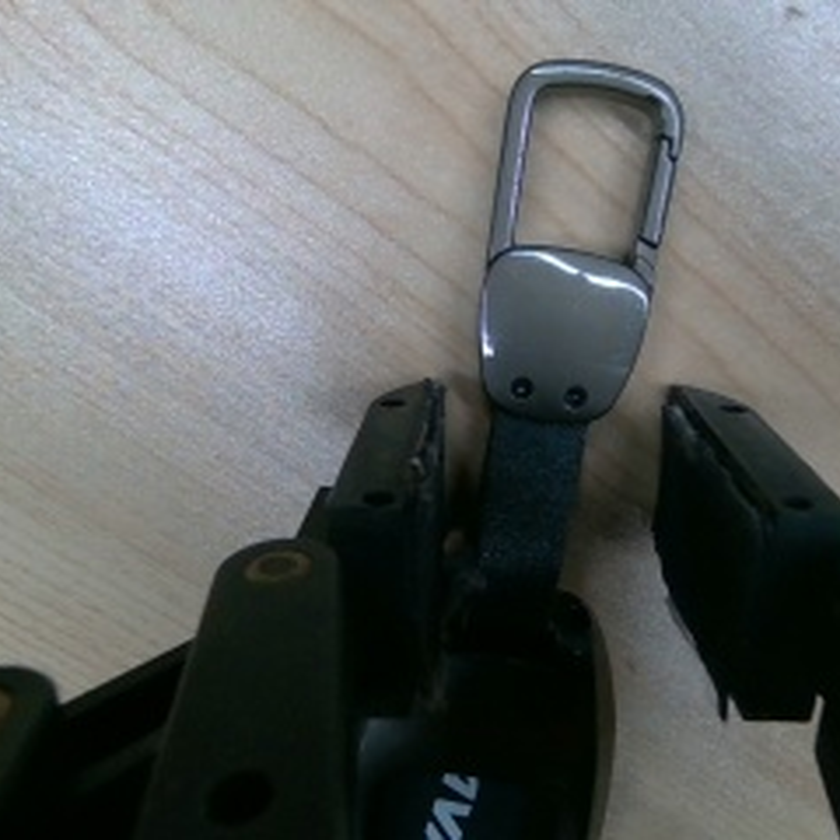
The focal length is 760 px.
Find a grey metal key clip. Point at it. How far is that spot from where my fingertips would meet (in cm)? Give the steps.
Where the fingertips would meet: at (552, 464), depth: about 11.2 cm
Grey metal key clip: at (561, 320), depth: about 8.3 cm
Forward = object depth - fingertip depth = 8.3 - 11.2 = -2.9 cm
Right of the fingertips: about -0.1 cm
Down from the fingertips: about -1.7 cm
Distance = sqrt(forward^2 + right^2 + down^2) = sqrt((-2.9)^2 + (-0.1)^2 + (-1.7)^2) = 3.4 cm
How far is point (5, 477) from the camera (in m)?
0.109
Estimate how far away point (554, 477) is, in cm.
8.8
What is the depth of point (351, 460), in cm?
7.6
